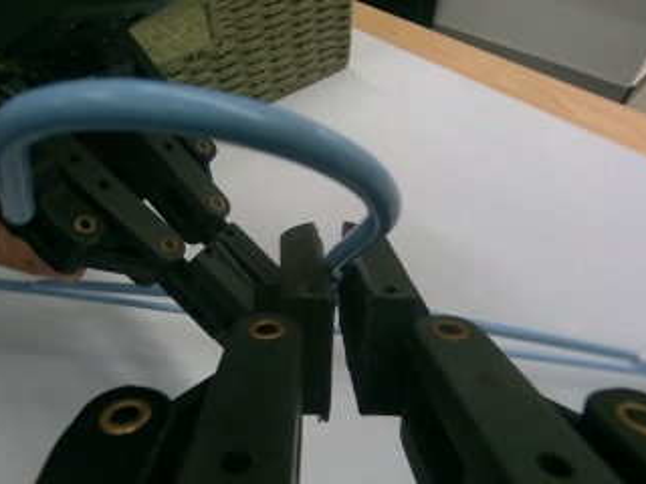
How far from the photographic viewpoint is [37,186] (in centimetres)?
10.4

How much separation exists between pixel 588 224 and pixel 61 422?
34.3 centimetres

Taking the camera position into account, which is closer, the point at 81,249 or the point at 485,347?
the point at 485,347

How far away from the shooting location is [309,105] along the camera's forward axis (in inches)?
15.73

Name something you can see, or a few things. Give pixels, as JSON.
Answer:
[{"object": "full hook curve", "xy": [192, 107]}]

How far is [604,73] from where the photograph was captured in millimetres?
1405

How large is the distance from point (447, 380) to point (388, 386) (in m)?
0.02

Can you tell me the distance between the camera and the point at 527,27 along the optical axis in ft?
4.57

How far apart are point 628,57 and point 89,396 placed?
164.7 centimetres

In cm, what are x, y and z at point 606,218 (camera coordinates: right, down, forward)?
(19.3, -1.6, 31.4)

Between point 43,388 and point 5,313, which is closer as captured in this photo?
point 43,388

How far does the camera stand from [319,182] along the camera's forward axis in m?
0.33

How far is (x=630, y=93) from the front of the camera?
1.44 meters

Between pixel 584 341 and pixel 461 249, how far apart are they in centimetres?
8.5

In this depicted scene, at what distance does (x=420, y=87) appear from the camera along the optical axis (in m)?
0.42

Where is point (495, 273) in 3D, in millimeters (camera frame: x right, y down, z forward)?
(107, 20, 282)

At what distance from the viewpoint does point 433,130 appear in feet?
1.24

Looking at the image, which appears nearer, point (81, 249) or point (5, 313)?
point (81, 249)
